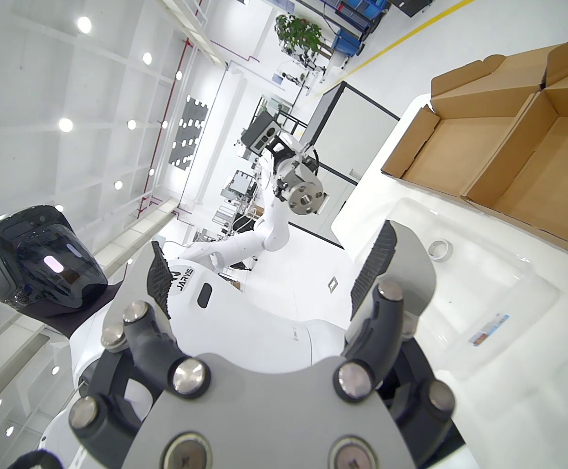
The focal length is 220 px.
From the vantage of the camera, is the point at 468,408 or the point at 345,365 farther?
the point at 468,408

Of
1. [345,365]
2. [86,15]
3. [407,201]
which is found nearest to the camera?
[345,365]

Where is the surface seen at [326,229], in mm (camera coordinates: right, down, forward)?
(218, -22, 1217)

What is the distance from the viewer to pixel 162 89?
14.920ft

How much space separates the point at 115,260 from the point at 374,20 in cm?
729.4

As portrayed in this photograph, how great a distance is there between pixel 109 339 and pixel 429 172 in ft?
2.331

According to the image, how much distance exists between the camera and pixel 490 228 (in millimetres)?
389

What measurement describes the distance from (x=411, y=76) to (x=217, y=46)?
5.014 m

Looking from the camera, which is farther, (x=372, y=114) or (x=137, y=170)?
(x=137, y=170)

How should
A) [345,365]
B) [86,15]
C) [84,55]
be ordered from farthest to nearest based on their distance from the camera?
[84,55] → [86,15] → [345,365]

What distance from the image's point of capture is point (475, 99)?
1.527ft

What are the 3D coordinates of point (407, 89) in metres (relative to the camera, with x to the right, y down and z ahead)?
(1.262, -1.493, 2.178)

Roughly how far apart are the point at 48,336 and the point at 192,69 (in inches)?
245.88

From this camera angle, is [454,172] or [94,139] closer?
[454,172]

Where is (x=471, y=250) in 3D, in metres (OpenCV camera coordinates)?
(0.350, 0.031, 0.408)

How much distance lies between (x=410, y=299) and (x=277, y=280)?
386.6 centimetres

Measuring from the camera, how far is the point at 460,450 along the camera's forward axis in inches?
11.65

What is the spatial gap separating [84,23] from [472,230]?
15.006 feet

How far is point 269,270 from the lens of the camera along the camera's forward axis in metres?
4.331

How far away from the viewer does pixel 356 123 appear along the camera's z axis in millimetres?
1048

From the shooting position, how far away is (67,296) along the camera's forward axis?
37.9 cm

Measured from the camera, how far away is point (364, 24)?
399.2cm

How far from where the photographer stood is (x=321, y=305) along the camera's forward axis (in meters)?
2.425
